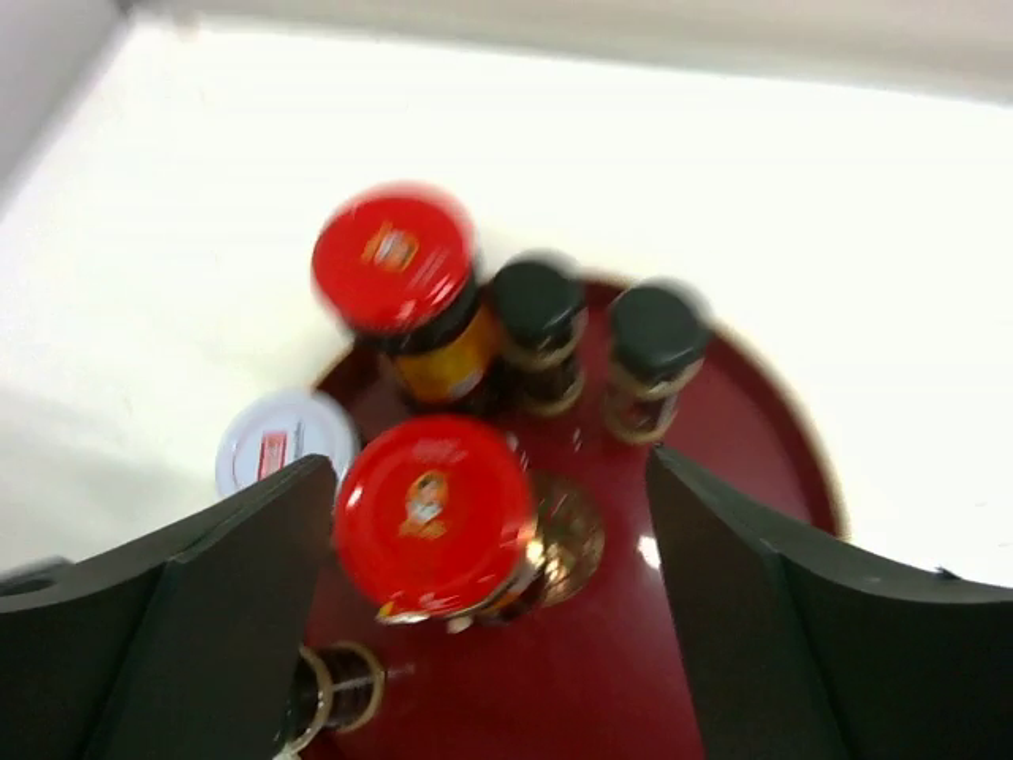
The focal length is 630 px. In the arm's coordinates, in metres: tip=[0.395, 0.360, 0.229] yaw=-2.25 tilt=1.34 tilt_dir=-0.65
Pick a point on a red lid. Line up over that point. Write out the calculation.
Red lid: at (434, 526)
Spot straight below the gripper: (520, 527)
Gap right in the image ≈ -0.028 m
Gap up in the image ≈ 0.001 m
Image right, in the arm's axes = (cos(yaw), sin(yaw)) = (cos(-2.25), sin(-2.25)) = (-0.628, -0.778)
Image up, in the arm's axes = (-sin(yaw), cos(yaw)) = (0.778, -0.628)
Move = gap right × image right + gap up × image up = -0.028 × (-0.628, -0.778) + 0.001 × (0.778, -0.628) = (0.018, 0.021) m
Goal = tip + move = (0.395, 0.360) + (0.018, 0.021) = (0.413, 0.381) m
Length of the move = √(0.018² + 0.021²) = 0.028 m
Lined up to begin with (within 0.02 m)? 0.028 ≥ 0.02, so no
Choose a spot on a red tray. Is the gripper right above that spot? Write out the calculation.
Red tray: at (581, 680)
Spot straight below the gripper: (520, 527)
Gap right in the image ≈ 0.013 m
Gap up in the image ≈ -0.043 m
Image right, in the arm's axes = (cos(yaw), sin(yaw)) = (cos(-2.25), sin(-2.25)) = (-0.628, -0.778)
Image up, in the arm's axes = (-sin(yaw), cos(yaw)) = (0.778, -0.628)
Move = gap right × image right + gap up × image up = 0.013 × (-0.628, -0.778) + (-0.043) × (0.778, -0.628) = (-0.042, 0.017) m
Goal = tip + move = (0.395, 0.360) + (-0.042, 0.017) = (0.353, 0.377) m
Length of the move = √((-0.042)² + 0.017²) = 0.045 m
Lined up (within 0.02 m)? 0.045 ≥ 0.02, so no
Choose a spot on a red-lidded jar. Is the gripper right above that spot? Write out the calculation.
Red-lidded jar: at (391, 257)
Spot straight below the gripper: (520, 527)
Gap right in the image ≈ -0.048 m
Gap up in the image ≈ 0.109 m
Image right, in the arm's axes = (cos(yaw), sin(yaw)) = (cos(-2.25), sin(-2.25)) = (-0.628, -0.778)
Image up, in the arm's axes = (-sin(yaw), cos(yaw)) = (0.778, -0.628)
Move = gap right × image right + gap up × image up = -0.048 × (-0.628, -0.778) + 0.109 × (0.778, -0.628) = (0.115, -0.031) m
Goal = tip + move = (0.395, 0.360) + (0.115, -0.031) = (0.510, 0.329) m
Length of the move = √(0.115² + (-0.031)²) = 0.119 m
Lined up (within 0.02 m)? 0.119 ≥ 0.02, so no
